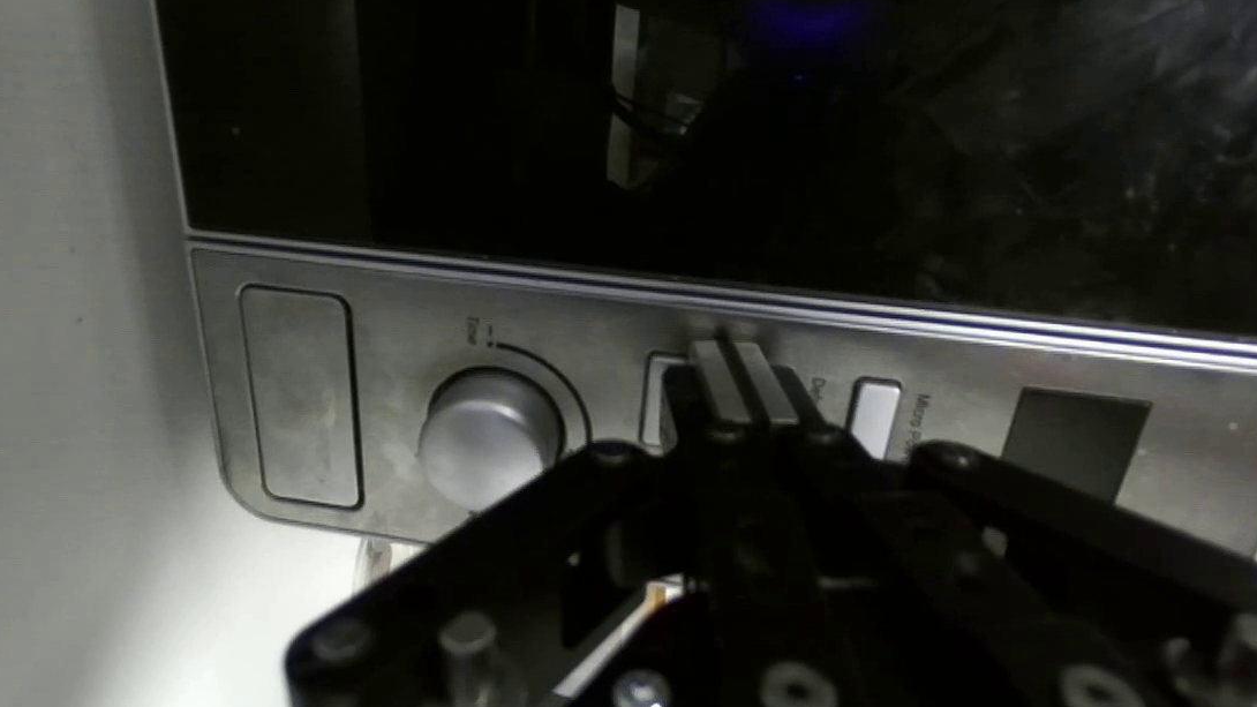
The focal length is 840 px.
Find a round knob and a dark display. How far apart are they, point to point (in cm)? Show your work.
Round knob: pixel (489, 433), depth ~ 18.8 cm
Dark display: pixel (1074, 429), depth ~ 17.0 cm
Offset in the image plane ~ 12.0 cm
Depth offset = 18.8 - 17.0 = 1.8 cm
Total distance = sqrt(offset in the image plane**2 + depth offset**2) = sqrt(12.0**2 + 1.8**2) = 12.1 cm
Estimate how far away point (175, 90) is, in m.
0.187
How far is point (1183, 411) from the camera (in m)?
0.164
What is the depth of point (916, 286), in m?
0.166
